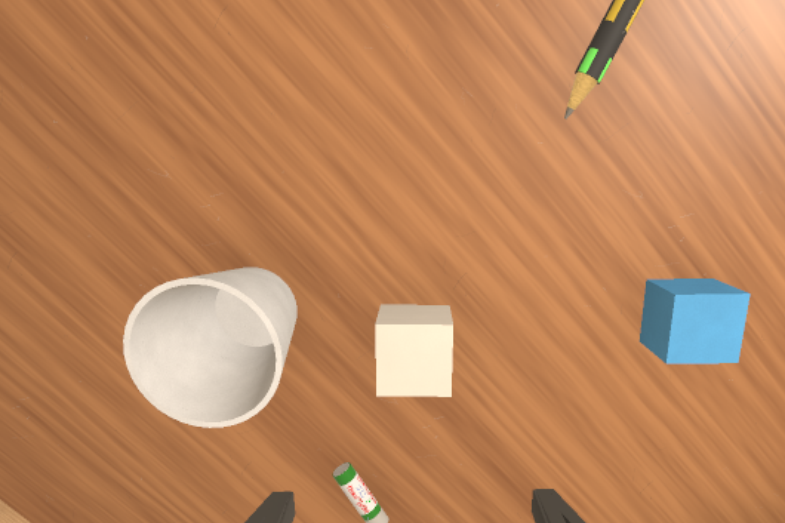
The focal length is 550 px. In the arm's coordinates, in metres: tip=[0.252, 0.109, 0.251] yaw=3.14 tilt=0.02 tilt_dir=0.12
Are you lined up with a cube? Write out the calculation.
Cube: pixel (413, 350)
Where the gripper would land: (417, 295)
Gap right in the picture: about -0.002 m
Gap up in the picture: about -0.021 m
Picture right, in the arm's axes = (cos(yaw), sin(yaw)) = (cos(3.14), sin(3.14)) = (-1.000, 0.002)
Picture up, in the arm's axes = (-sin(yaw), cos(yaw)) = (-0.002, -1.000)
Move = gap right * picture right + gap up * picture up = -0.002 * (-1.000, 0.002) + (-0.021) * (-0.002, -1.000) = (0.002, 0.021) m
Goal = tip + move = (0.252, 0.109) + (0.002, 0.021) = (0.254, 0.130) m
Distance to move = sqrt(0.002^2 + 0.021^2) = 0.021 m
Lined up (within 0.02 m)? 0.021 >= 0.02, so no
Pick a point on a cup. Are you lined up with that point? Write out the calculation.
Cup: pixel (211, 344)
Where the gripper would land: (417, 295)
Gap right in the picture: about -0.122 m
Gap up in the picture: about -0.023 m
Picture right, in the arm's axes = (cos(yaw), sin(yaw)) = (cos(3.14), sin(3.14)) = (-1.000, 0.002)
Picture up, in the arm's axes = (-sin(yaw), cos(yaw)) = (-0.002, -1.000)
Move = gap right * picture right + gap up * picture up = -0.122 * (-1.000, 0.002) + (-0.023) * (-0.002, -1.000) = (0.122, 0.023) m
Goal = tip + move = (0.252, 0.109) + (0.122, 0.023) = (0.374, 0.132) m
Distance to move = sqrt(0.122^2 + 0.023^2) = 0.124 m
Lined up (within 0.02 m)? 0.124 >= 0.02, so no
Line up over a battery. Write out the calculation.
Battery: pixel (360, 497)
Where the gripper would land: (417, 295)
Gap right in the picture: about -0.039 m
Gap up in the picture: about -0.134 m
Picture right, in the arm's axes = (cos(yaw), sin(yaw)) = (cos(3.14), sin(3.14)) = (-1.000, 0.002)
Picture up, in the arm's axes = (-sin(yaw), cos(yaw)) = (-0.002, -1.000)
Move = gap right * picture right + gap up * picture up = -0.039 * (-1.000, 0.002) + (-0.134) * (-0.002, -1.000) = (0.039, 0.134) m
Goal = tip + move = (0.252, 0.109) + (0.039, 0.134) = (0.291, 0.243) m
Distance to move = sqrt(0.039^2 + 0.134^2) = 0.140 m
Lined up to begin with (within 0.02 m)? 0.140 >= 0.02, so no
